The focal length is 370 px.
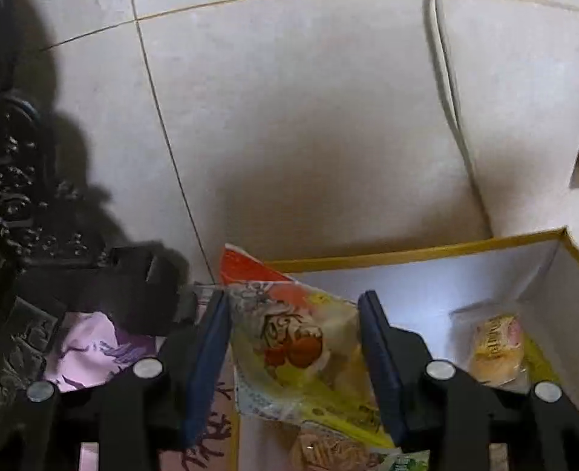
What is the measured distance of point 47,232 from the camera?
12.48 inches

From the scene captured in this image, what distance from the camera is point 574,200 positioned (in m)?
0.396

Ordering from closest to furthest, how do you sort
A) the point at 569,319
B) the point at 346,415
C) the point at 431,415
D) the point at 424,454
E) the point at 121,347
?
1. the point at 431,415
2. the point at 346,415
3. the point at 424,454
4. the point at 569,319
5. the point at 121,347

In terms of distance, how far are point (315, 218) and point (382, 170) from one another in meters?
0.092

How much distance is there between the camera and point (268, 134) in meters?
0.343

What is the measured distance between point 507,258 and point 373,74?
221 millimetres

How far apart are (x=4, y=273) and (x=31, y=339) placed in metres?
0.081

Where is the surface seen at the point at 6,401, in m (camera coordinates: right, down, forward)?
(-0.284, 0.175, 0.267)

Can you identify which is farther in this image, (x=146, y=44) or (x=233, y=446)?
(x=146, y=44)

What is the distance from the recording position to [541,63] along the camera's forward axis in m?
0.281

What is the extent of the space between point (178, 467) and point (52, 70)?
40.5 centimetres

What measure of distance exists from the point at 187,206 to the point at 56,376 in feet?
0.897

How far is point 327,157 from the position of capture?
36.0 cm

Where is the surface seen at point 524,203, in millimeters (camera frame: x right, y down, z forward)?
(294, -35, 399)

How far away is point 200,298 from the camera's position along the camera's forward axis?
0.454 metres

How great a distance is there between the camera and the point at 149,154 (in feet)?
1.166

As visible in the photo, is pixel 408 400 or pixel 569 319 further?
pixel 569 319

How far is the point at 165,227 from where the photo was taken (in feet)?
1.377

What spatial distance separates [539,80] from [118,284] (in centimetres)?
48.5

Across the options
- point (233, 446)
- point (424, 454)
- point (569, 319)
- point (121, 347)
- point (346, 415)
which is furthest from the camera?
point (121, 347)

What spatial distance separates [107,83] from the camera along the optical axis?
11.90 inches

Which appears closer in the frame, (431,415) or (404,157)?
(431,415)

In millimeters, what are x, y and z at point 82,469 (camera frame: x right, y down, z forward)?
(-213, 249, 287)
